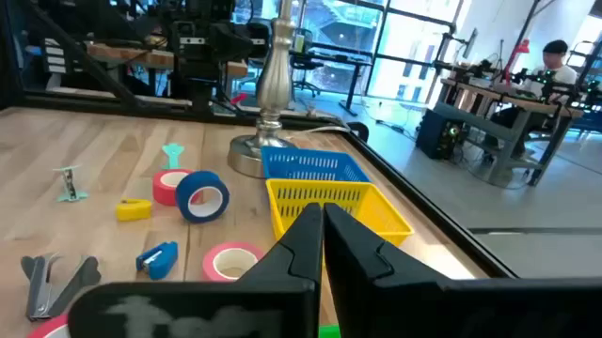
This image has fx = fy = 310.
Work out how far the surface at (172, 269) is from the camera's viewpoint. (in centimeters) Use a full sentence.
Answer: The distance between the lens and the surface at (172, 269) is 30.4 cm.
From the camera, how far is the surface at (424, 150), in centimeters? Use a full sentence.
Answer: Relative to the camera, the surface at (424, 150) sits at a depth of 369.0 cm.
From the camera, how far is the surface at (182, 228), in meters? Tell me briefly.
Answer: The surface at (182, 228) sits 0.363 m from the camera.
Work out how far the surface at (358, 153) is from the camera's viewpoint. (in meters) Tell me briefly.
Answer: The depth of the surface at (358, 153) is 0.711 m.
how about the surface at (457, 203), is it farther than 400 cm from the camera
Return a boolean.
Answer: False
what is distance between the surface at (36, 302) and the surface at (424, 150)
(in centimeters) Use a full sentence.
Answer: In the real scene, the surface at (36, 302) and the surface at (424, 150) are separated by 387.1 cm, point to point.
